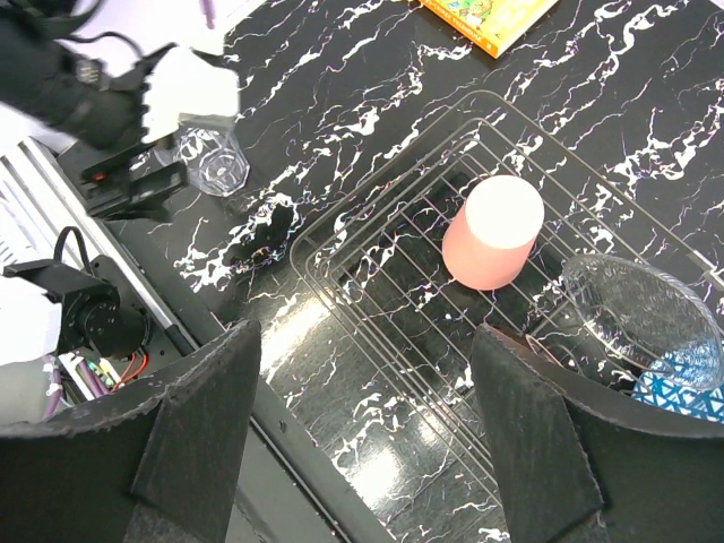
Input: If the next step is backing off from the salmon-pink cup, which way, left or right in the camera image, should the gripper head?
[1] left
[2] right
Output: [1] left
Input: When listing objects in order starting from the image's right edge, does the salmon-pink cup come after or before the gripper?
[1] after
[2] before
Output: [2] before
